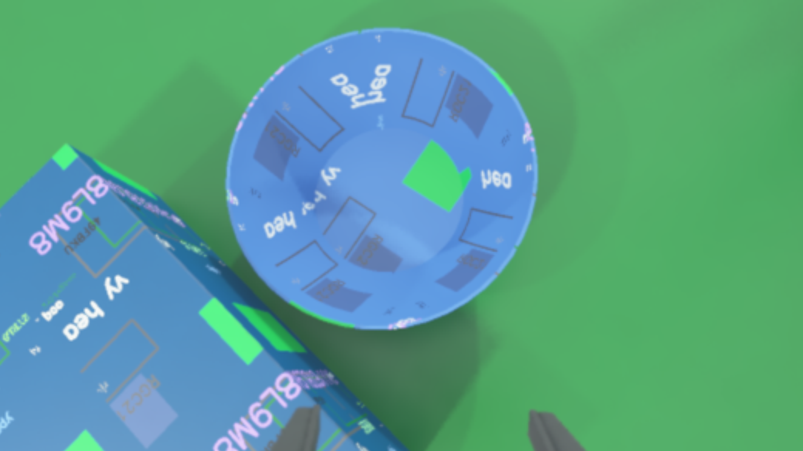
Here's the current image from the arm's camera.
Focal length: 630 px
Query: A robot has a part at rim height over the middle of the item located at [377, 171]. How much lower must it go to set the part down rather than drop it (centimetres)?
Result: 5cm
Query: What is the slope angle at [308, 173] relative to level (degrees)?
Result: 53°
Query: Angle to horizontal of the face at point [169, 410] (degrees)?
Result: 0°
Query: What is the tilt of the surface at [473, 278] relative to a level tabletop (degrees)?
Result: 61°
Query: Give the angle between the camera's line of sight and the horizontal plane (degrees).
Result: 77°
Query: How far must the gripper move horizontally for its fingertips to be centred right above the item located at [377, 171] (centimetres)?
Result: 11cm
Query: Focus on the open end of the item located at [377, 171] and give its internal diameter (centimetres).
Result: 15cm
